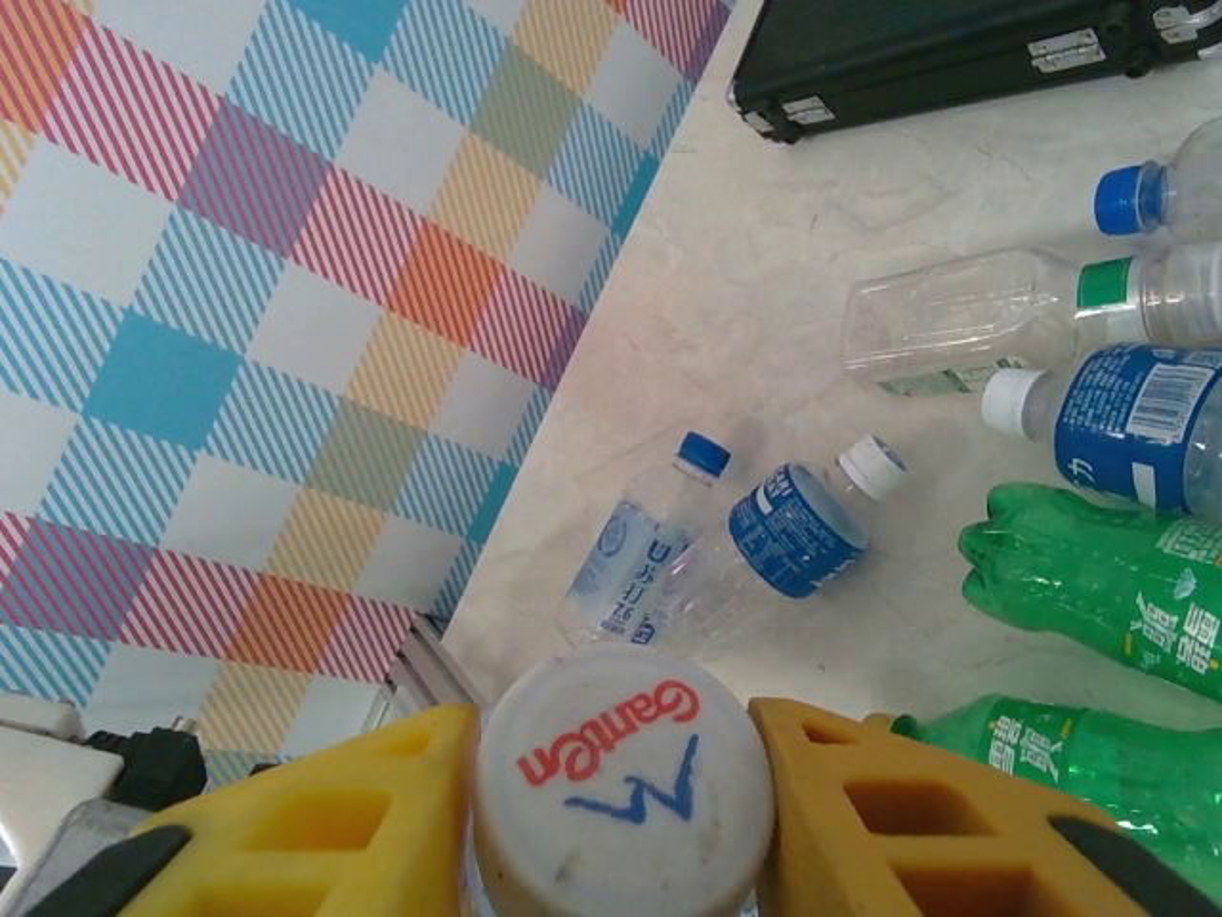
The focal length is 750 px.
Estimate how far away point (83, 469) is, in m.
0.568
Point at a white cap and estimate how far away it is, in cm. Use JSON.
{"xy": [625, 784], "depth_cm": 7.5}
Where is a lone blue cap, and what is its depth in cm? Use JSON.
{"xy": [1140, 191], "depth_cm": 32.9}
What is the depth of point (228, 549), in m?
0.642
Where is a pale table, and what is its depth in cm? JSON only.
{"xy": [764, 308], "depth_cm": 53.7}
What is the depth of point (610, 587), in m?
0.476
